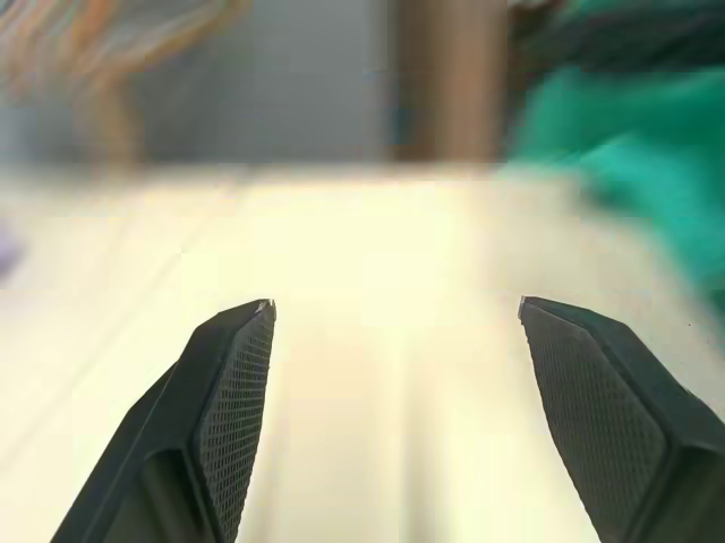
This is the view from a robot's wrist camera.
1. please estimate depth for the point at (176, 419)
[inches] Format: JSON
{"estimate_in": 2.4}
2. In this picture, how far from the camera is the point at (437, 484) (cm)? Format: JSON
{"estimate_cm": 20.3}
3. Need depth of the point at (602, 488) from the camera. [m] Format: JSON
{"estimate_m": 0.070}
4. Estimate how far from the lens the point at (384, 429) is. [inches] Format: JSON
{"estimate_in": 9.2}
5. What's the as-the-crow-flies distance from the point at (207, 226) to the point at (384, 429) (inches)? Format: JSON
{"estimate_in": 13.0}
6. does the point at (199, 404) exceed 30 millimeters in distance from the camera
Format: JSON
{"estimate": true}
